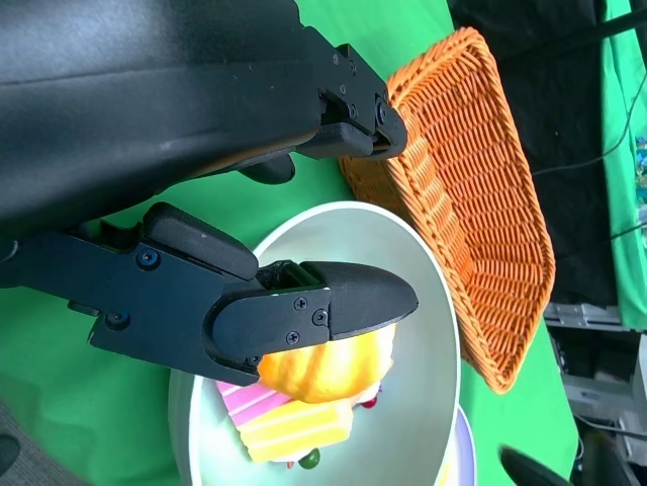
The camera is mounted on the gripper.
<question>Which is the more faraway one, the bread near [330, 371] or the point at [66, 211]?</question>
<answer>bread near [330, 371]</answer>
<question>Range to the point at [193, 249]? Answer in cm. Number only.</question>
<answer>10.5</answer>
<question>Depth reading at the point at [434, 299]? Answer in cm. Number only.</question>
<answer>28.5</answer>
<question>Where along the depth axis is the point at [441, 441], counting from the camera? Answer in cm. Number only.</question>
<answer>27.5</answer>
<question>Kindly provide the distance between the bread near [330, 371] and the point at [66, 211]. Answer in cm. Number only.</question>
<answer>15.1</answer>
<question>which is nearer, the point at [213, 162] or the point at [52, 56]</question>
<answer>point at [52, 56]</answer>
<question>What's the camera's distance to the point at [151, 434]? Answer in cm. Number only.</question>
<answer>22.8</answer>
<question>how far is the point at [193, 249] from the point at [213, 162] in real life
Answer in cm. Number only.</question>
<answer>3.2</answer>
